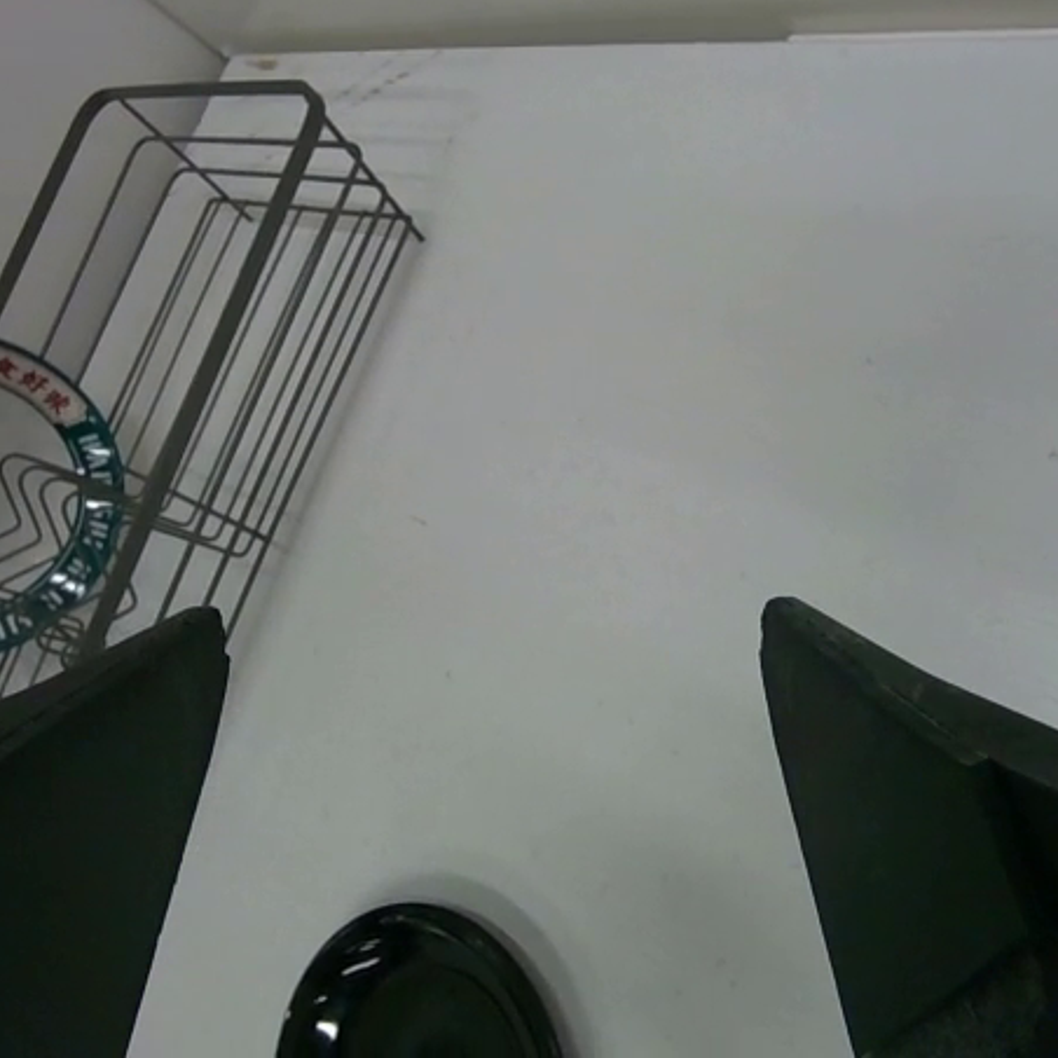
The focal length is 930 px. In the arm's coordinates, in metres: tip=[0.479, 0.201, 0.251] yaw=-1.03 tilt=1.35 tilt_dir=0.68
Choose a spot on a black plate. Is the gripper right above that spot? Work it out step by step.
Black plate: pixel (413, 981)
Spot straight below the gripper: (851, 782)
Error right in the image ≈ -0.185 m
Error up in the image ≈ -0.064 m
Image right, in the arm's axes = (cos(yaw), sin(yaw)) = (cos(-1.03), sin(-1.03)) = (0.515, -0.857)
Image up, in the arm's axes = (-sin(yaw), cos(yaw)) = (0.857, 0.515)
Move = error right × image right + error up × image up = -0.185 × (0.515, -0.857) + (-0.064) × (0.857, 0.515) = (-0.150, 0.126) m
Goal = tip + move = (0.479, 0.201) + (-0.150, 0.126) = (0.329, 0.327) m
Distance to move = √((-0.150)² + 0.126²) = 0.196 m
Lined up (within 0.02 m)? 0.196 ≥ 0.02, so no
